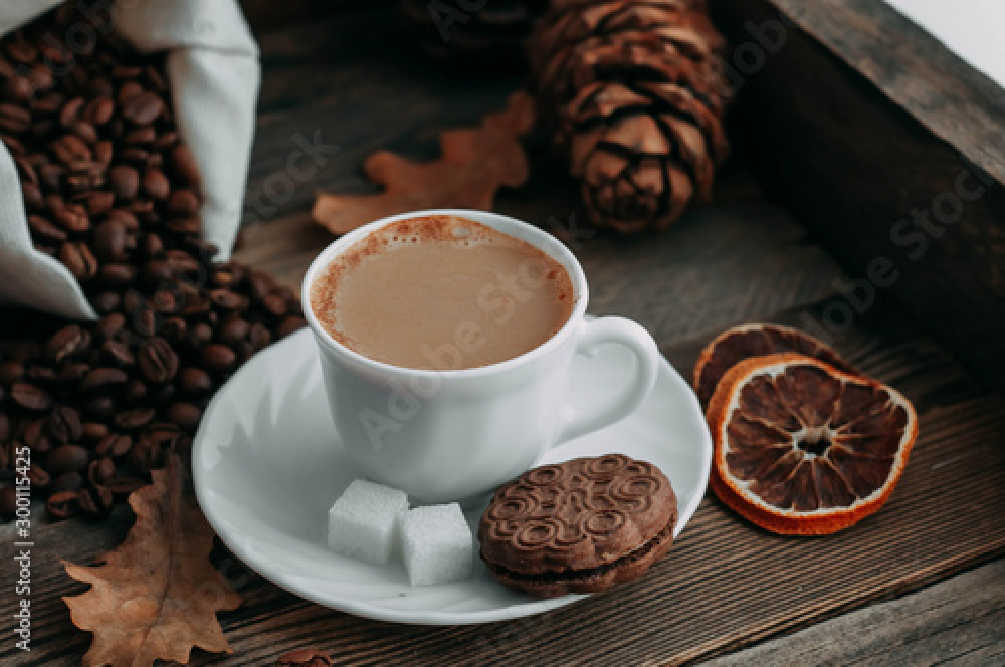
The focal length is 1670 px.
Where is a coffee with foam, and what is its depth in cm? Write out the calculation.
Position in the image: (441, 294)
Edge pixels: (310, 294), (573, 296)
Apparent span = sqrt((573 - 310)^2 + (296 - 294)^2) = 263 px
Real span ≈ 6.1 cm
Distance = focal length * real span / apparent span = 1670 * 6.1 / 263 = 38.7 cm
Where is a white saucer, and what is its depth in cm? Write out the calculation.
Position in the image: (310, 471)
Edge pixels: (197, 495), (708, 463)
Apparent span = sqrt((708 - 197)^2 + (495 - 463)^2) = 512 px
Real span ≈ 12.3 cm
Distance = focal length * real span / apparent span = 1670 * 12.3 / 512 = 40.1 cm
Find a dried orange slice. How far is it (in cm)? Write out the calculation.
Position in the image: (807, 442)
Edge pixels: (712, 432), (909, 453)
Apparent span = sqrt((909 - 712)^2 + (453 - 432)^2) = 198 px
Real span ≈ 4.9 cm
Distance = focal length * real span / apparent span = 1670 * 4.9 / 198 = 41.3 cm
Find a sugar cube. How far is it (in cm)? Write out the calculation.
Position in the image: (366, 521)
Edge pixels: (342, 553), (392, 489)
Apparent span = sqrt((392 - 342)^2 + (553 - 489)^2) = 81 px
Real span ≈ 1.8 cm
Distance = focal length * real span / apparent span = 1670 * 1.8 / 81 = 37.1 cm
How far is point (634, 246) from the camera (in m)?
0.51
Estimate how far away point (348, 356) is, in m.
0.37
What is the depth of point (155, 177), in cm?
46.5
